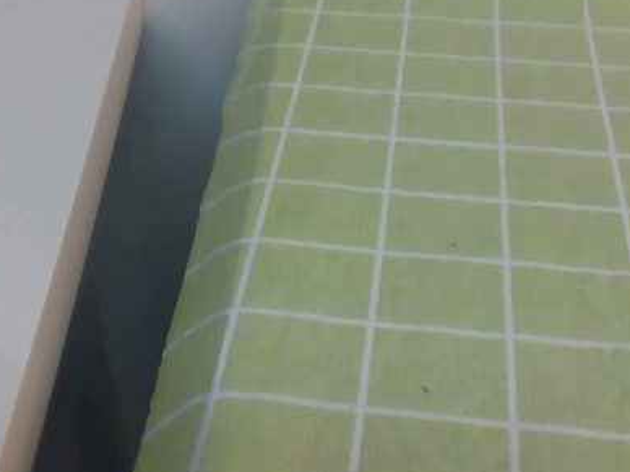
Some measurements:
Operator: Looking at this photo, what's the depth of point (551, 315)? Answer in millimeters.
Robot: About 353 mm.
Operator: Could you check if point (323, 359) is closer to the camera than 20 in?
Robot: Yes.
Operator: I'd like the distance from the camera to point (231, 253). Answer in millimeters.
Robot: About 385 mm.
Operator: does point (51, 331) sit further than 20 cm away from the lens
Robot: Yes.
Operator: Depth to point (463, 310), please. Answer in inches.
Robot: About 14.0 in.
